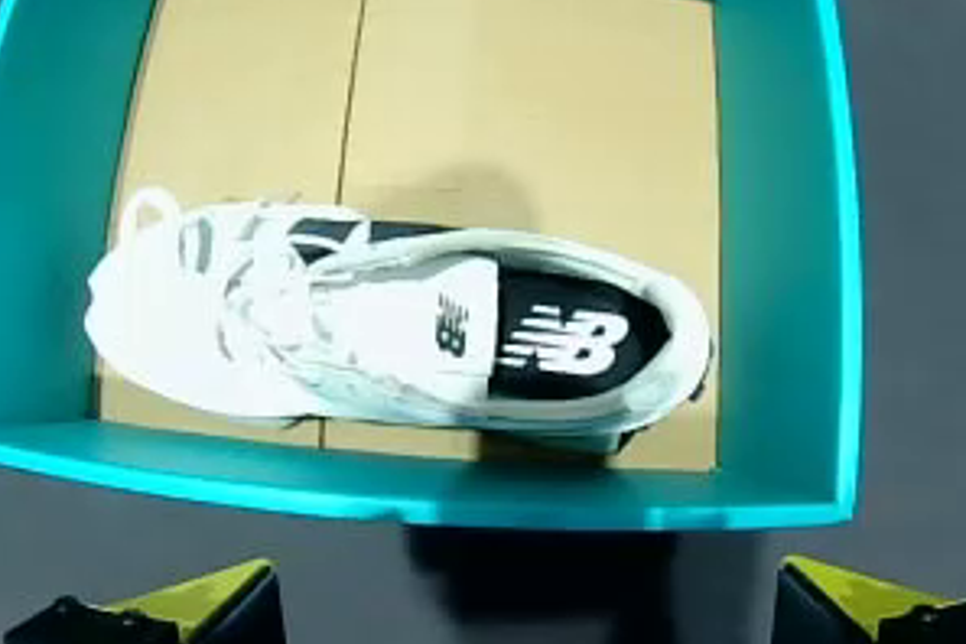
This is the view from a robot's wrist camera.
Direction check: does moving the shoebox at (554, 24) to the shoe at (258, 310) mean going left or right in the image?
left
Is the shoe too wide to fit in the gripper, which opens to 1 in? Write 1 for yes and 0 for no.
1
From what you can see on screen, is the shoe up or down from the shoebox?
down
